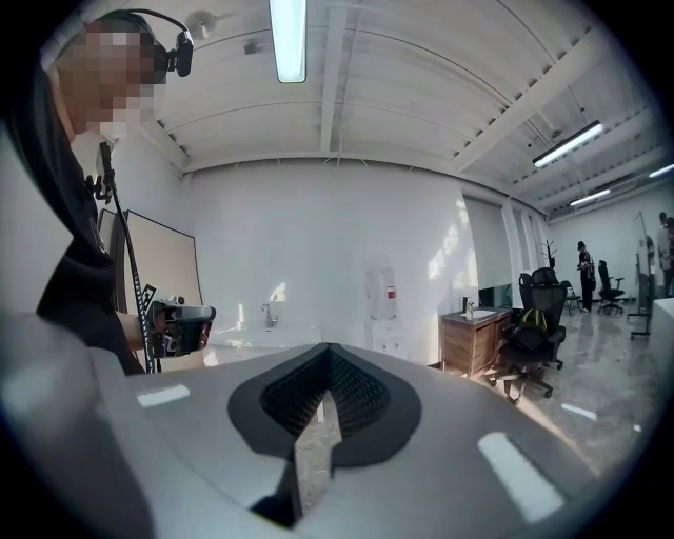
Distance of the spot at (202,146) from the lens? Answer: Close to 1.45 metres.
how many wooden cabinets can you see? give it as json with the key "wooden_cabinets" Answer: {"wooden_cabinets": 1}
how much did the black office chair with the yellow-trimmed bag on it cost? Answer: can't tell from the photo
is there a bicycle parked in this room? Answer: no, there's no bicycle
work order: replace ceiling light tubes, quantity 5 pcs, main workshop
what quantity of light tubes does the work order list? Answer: the work order lists 5 pcs of ceiling light tubes.
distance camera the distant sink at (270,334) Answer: Looks like 1.37 metres.
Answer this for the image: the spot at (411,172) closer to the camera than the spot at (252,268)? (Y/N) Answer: N
